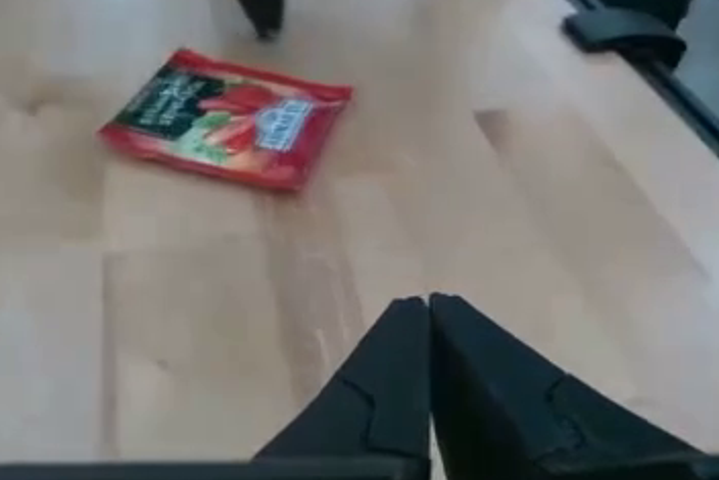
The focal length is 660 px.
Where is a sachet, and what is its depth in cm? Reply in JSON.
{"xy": [227, 121], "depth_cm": 24.9}
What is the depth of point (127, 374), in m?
0.170
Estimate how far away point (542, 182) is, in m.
0.241
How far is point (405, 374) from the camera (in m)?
0.075
